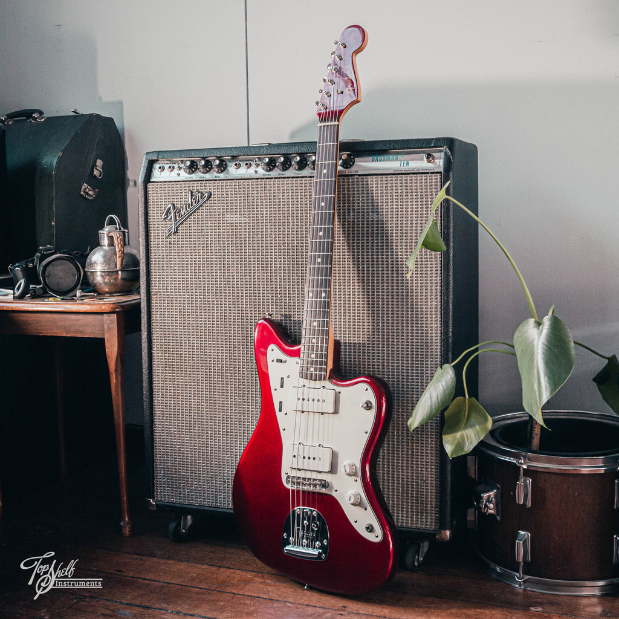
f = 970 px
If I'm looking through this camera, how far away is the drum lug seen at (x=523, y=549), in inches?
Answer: 71 in.
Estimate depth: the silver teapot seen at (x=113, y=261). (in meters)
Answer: 2.13 m.
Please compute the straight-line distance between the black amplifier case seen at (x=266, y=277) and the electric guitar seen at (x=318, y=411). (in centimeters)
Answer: 30 cm.
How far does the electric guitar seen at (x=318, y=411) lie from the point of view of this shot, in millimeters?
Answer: 1820 mm.
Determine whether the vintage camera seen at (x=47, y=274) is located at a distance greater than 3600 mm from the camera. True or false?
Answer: False.
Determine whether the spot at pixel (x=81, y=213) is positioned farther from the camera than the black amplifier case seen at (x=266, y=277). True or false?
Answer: True.
